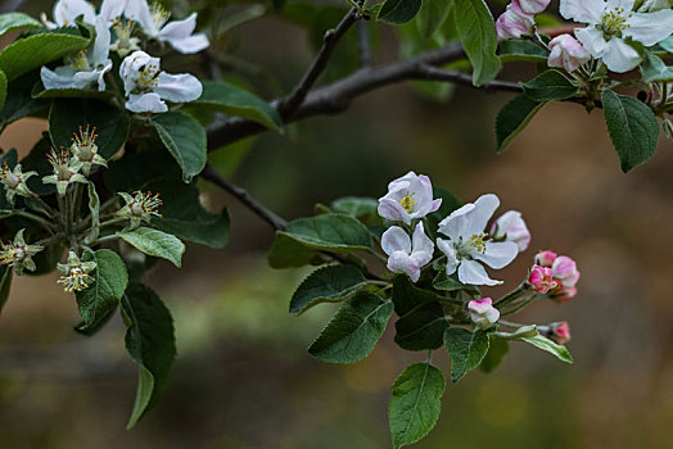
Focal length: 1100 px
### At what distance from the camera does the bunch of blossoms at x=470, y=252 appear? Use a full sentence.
The bunch of blossoms at x=470, y=252 has a depth from the camera of 18.3 inches.

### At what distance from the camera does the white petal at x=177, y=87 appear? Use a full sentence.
The white petal at x=177, y=87 has a depth from the camera of 18.9 inches.

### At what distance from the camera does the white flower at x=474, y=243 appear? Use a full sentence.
The white flower at x=474, y=243 has a depth from the camera of 18.3 inches.

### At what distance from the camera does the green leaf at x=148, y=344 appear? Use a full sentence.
The green leaf at x=148, y=344 has a depth from the camera of 19.4 inches.

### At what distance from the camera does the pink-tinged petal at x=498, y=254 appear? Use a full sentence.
The pink-tinged petal at x=498, y=254 has a depth from the camera of 18.7 inches.

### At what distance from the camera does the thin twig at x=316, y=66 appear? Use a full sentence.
The thin twig at x=316, y=66 has a depth from the camera of 19.9 inches.

